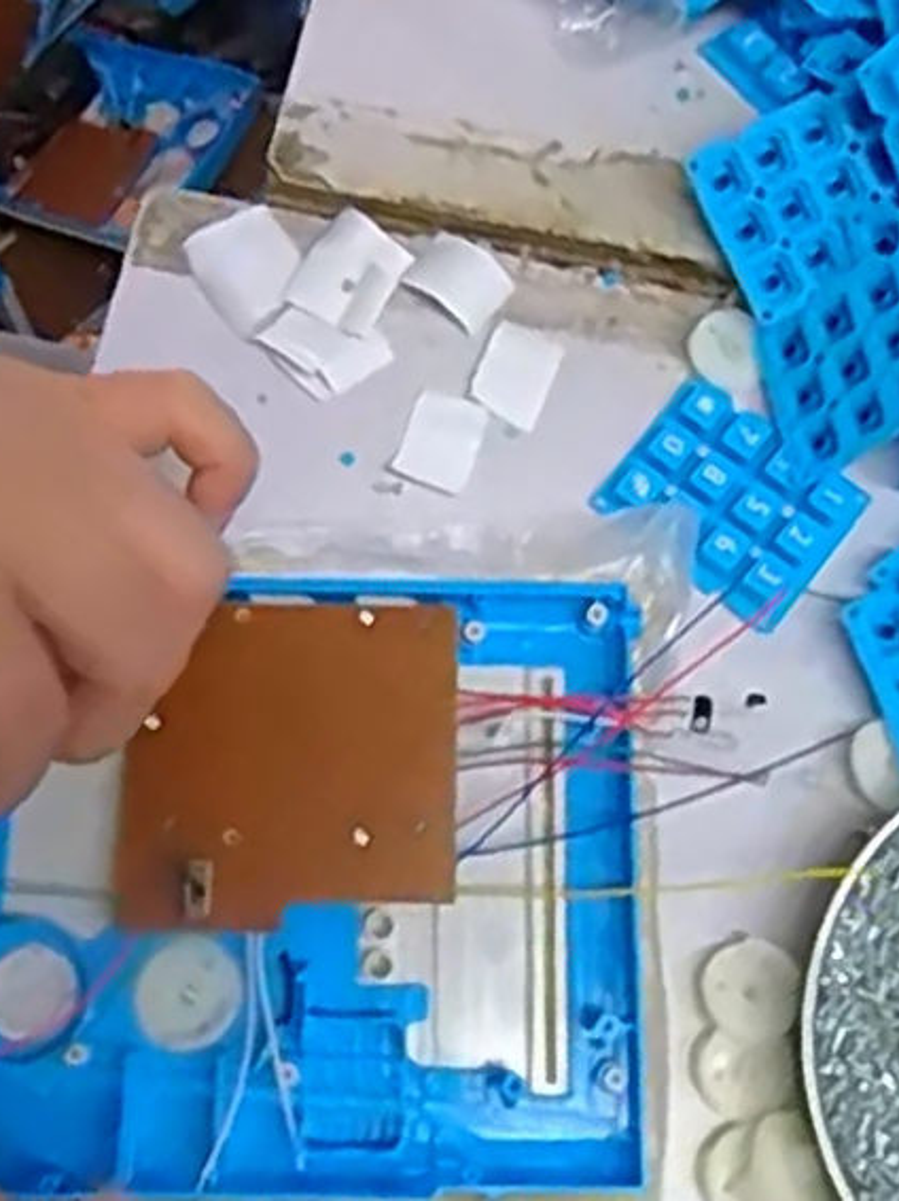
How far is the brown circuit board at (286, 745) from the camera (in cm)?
30.8
